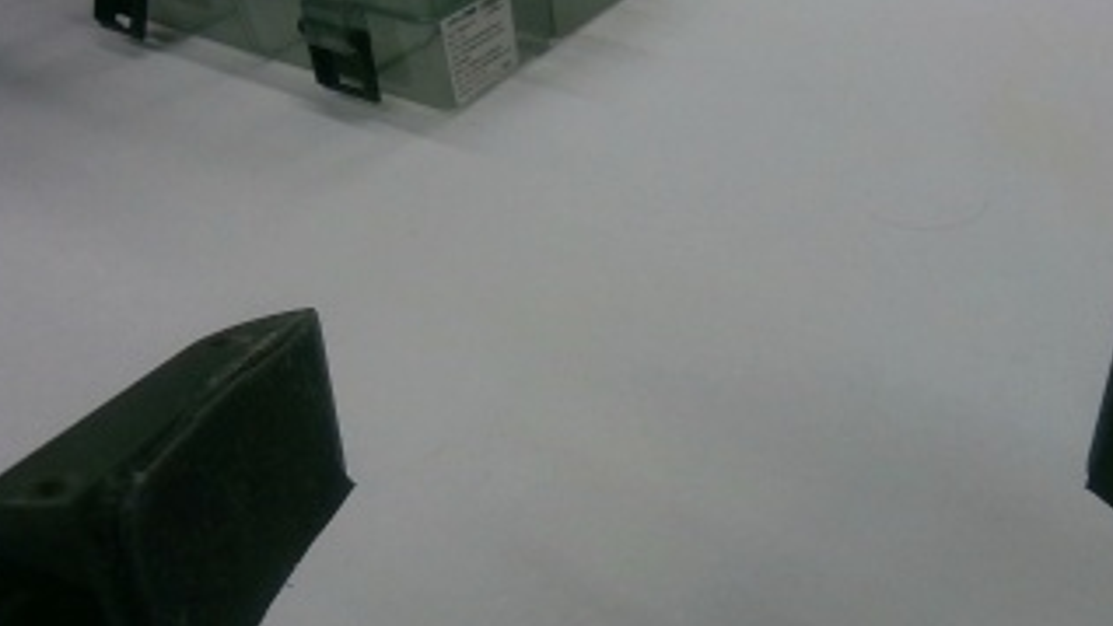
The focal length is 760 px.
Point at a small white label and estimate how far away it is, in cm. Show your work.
Pixel: (477, 29)
Edge pixels: (473, 4), (490, 86)
Span in the image = √((490 - 473)² + (86 - 4)²) = 84 px
Physical span ≈ 2.9 cm
Distance from the camera = focal length × physical span / span in the image = 760 × 2.9 / 84 = 26.2 cm
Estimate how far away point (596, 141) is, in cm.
25.2
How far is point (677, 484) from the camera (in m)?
0.16
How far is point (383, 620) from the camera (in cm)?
14.0
